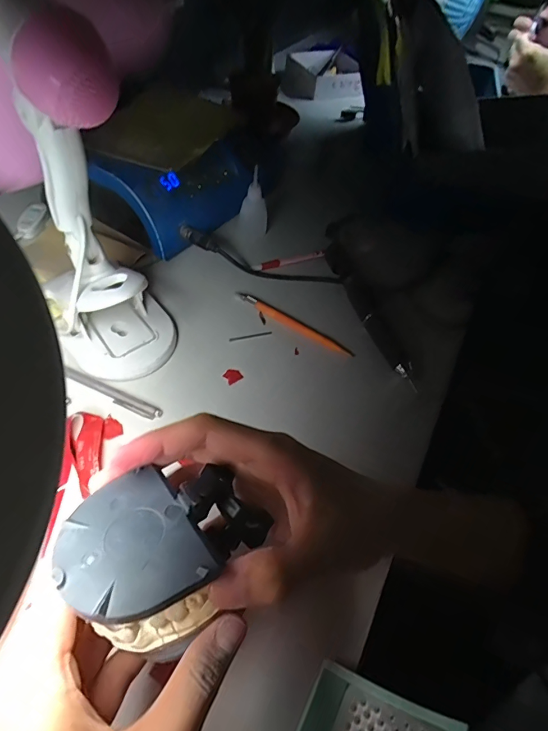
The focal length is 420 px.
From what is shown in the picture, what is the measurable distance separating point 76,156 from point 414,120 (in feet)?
1.180

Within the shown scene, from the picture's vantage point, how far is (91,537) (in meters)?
0.188

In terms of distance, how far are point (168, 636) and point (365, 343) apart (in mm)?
303

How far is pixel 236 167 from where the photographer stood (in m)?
0.524

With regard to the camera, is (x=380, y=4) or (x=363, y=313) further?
(x=380, y=4)

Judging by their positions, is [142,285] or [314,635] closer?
[314,635]

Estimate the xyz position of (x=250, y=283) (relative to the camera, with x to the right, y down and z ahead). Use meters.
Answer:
(-0.026, -0.090, 0.462)

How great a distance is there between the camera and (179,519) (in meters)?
0.192

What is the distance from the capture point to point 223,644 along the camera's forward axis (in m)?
0.192

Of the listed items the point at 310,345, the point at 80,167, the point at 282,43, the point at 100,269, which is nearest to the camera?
the point at 80,167

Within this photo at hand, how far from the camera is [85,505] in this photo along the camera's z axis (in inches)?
7.85

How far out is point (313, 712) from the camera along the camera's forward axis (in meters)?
0.243

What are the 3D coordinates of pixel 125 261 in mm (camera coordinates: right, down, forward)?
(-161, -112, 458)

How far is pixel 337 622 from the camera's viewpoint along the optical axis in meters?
0.263

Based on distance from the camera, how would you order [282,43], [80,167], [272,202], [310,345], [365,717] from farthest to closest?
1. [282,43]
2. [272,202]
3. [310,345]
4. [80,167]
5. [365,717]

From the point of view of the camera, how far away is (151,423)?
356 mm

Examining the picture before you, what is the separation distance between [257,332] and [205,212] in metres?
0.168

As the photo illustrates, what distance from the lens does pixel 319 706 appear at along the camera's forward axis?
0.802 ft

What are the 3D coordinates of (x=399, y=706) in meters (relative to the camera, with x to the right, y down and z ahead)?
(0.068, 0.184, 0.227)

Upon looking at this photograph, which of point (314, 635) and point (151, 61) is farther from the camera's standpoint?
point (151, 61)

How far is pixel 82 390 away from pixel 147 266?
0.168 meters

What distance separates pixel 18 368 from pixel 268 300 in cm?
24.5

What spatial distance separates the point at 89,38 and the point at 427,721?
0.398 metres
